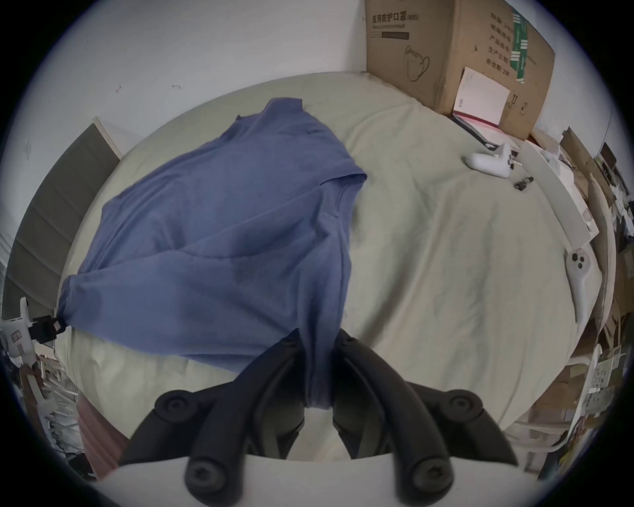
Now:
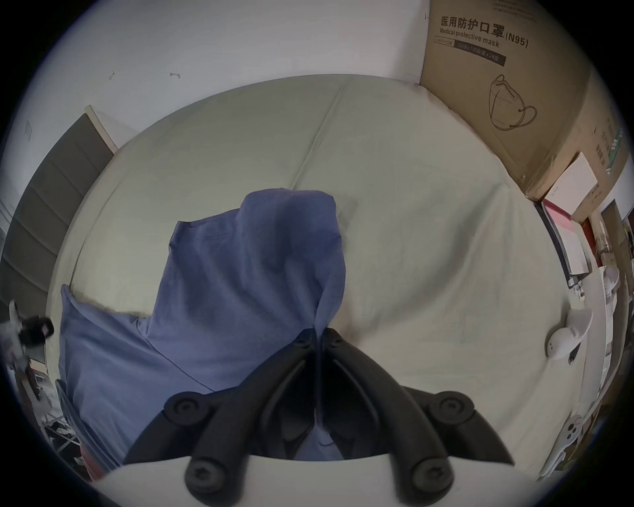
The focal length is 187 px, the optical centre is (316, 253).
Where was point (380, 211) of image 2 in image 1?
[322, 117]
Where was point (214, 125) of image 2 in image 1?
[223, 111]
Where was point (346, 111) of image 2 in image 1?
[307, 92]
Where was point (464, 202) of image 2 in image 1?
[371, 111]
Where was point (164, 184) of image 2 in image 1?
[200, 137]
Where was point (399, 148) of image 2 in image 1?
[335, 100]
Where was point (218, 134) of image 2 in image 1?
[229, 113]
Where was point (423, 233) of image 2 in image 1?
[344, 120]
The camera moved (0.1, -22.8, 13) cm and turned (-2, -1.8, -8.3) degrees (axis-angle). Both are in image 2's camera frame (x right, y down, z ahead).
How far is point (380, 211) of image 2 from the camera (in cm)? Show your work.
Same point in image 1: (322, 117)
Lens distortion: too large to triangulate
Estimated depth ≈ 15.9 cm
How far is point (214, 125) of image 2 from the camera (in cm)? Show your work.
Same point in image 1: (223, 111)
Lens distortion: too large to triangulate
Estimated depth ≈ 28.6 cm
